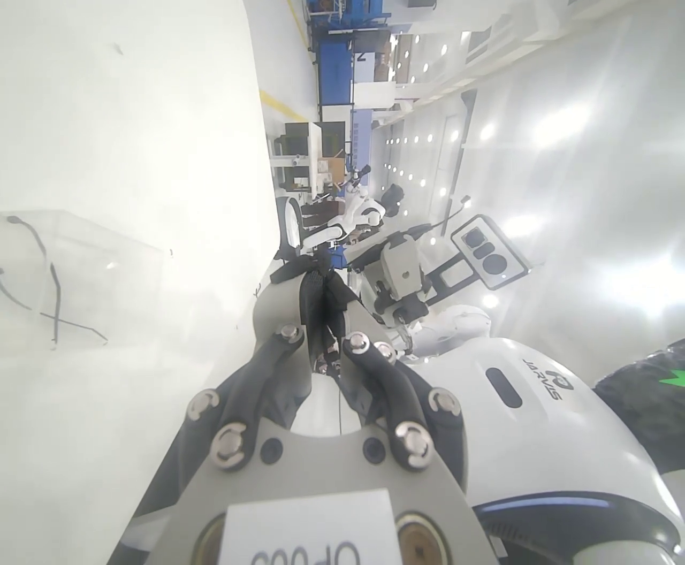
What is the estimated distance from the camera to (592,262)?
9.831ft

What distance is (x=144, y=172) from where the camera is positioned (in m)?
0.271

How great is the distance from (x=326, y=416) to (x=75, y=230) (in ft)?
1.300

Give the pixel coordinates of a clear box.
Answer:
(108, 241)

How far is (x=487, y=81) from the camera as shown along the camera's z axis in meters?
4.524

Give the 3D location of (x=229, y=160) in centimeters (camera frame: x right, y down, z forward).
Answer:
(-19.9, -23.8, 47.4)

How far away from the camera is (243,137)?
0.539 m

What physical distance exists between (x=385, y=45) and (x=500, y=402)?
660.9 centimetres

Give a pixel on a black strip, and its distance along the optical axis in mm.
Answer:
[286,272], 127 mm

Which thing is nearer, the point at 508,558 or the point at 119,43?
the point at 119,43

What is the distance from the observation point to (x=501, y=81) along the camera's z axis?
4.206 meters

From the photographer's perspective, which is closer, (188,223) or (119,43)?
(119,43)

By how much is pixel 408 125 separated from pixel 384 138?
2.097 ft

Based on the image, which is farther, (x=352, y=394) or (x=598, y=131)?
(x=598, y=131)

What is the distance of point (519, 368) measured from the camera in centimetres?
38.1

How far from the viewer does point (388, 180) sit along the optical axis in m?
6.498

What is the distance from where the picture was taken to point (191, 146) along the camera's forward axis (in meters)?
0.355

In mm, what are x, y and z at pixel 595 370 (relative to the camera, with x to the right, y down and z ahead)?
(3345, 1132, 3001)

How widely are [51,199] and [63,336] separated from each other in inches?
4.23
